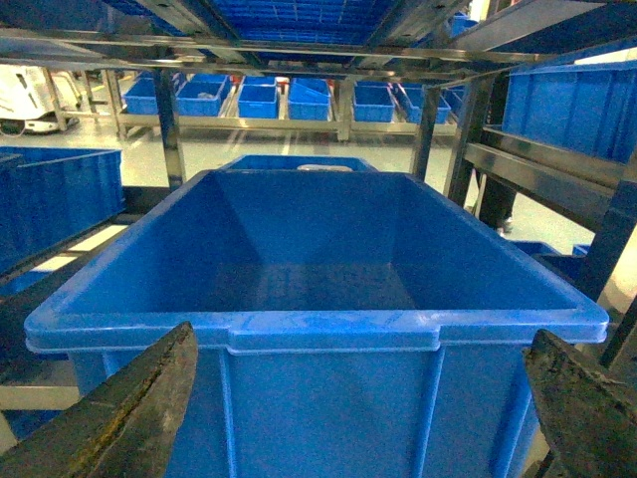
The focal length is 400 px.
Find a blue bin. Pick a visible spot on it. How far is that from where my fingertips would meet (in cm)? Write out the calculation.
Where the fingertips would meet: pixel (361, 336), depth ≈ 10.1 cm
Blue bin: pixel (318, 330), depth ≈ 22.2 cm
Ahead = object depth - fingertip depth = 22.2 - 10.1 = 12.1 cm
Right of the fingertips ≈ -1.3 cm
Down from the fingertips ≈ 2.4 cm
Total distance = √(ahead² + right² + down²) = √(12.1² + (-1.3)² + 2.4²) = 12.4 cm
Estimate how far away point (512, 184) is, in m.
0.830
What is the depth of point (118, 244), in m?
0.336
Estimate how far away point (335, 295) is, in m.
0.623
